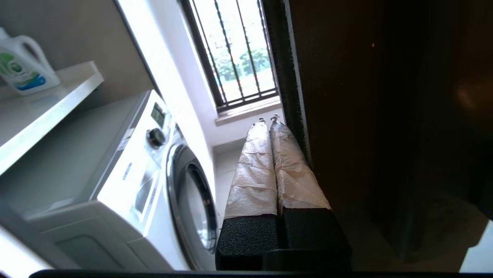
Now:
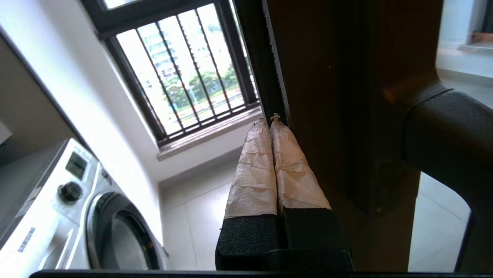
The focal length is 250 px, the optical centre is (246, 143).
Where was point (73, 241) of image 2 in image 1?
[157, 182]
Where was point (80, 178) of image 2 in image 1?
[161, 127]
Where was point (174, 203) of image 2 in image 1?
[226, 168]
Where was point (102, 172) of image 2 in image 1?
[175, 125]
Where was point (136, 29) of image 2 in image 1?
out of view
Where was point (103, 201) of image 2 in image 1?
[176, 152]
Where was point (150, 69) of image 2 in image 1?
[220, 33]
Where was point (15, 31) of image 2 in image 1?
out of view
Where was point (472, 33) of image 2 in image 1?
out of view
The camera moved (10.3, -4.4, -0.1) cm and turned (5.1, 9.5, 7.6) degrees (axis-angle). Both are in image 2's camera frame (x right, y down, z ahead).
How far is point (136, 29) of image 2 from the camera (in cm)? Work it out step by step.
In image 1: out of view, so can't triangulate
Depth ≈ 149.9 cm
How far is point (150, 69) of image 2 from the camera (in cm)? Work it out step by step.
In image 1: (220, 33)
Lens distortion: small
With the camera's turn undone = (220, 33) rotated by (-5.1, -9.5, -7.6) degrees = (166, 62)
Parallax in x = 166 − 150 = 16 px
Pixels from centre = 166 − 246 = -80 px
Depth = (focal length × move right − pixels from centre × move ahead) / parallax = (250 × 10.3 − (-80) × (-0.1)) / 16 = (2575 − 8) / 16 = 2567 / 16 = 160.4 cm
